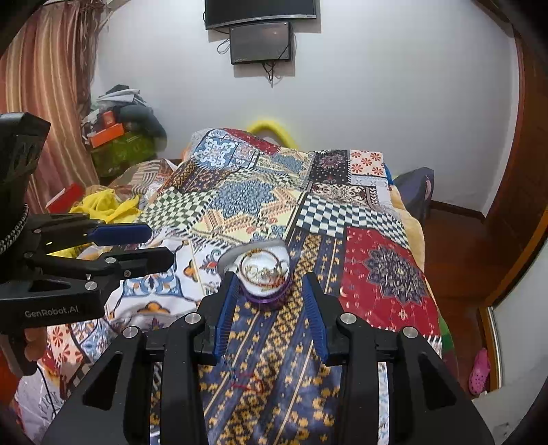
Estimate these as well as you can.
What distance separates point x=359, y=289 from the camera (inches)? 9.8 inches.
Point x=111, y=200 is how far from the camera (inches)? 24.8 inches.
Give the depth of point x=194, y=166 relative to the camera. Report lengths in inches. 24.5 inches.
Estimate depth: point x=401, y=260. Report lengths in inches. 11.5 inches.
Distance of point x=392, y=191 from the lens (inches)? 23.2 inches.
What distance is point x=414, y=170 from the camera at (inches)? 45.8 inches.
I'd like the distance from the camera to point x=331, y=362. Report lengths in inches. 2.4 inches.
